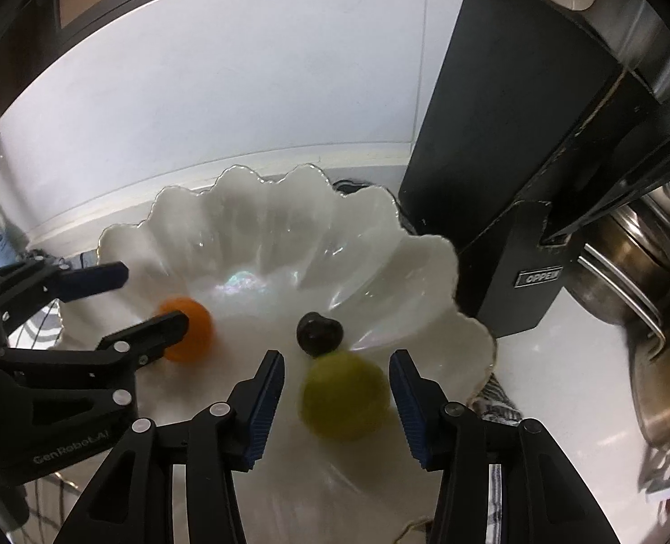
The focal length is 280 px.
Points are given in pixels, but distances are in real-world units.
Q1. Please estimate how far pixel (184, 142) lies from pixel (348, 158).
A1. 16.7 cm

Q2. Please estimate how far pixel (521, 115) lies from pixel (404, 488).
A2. 19.5 cm

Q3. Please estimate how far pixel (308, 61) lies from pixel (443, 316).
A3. 22.3 cm

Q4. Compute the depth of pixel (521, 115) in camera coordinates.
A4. 8.2 cm

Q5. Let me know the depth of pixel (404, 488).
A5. 11.9 cm

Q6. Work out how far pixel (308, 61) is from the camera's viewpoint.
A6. 18.6 cm

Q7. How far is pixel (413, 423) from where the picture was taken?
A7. 7.8 cm

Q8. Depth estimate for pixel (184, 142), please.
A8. 22.4 cm

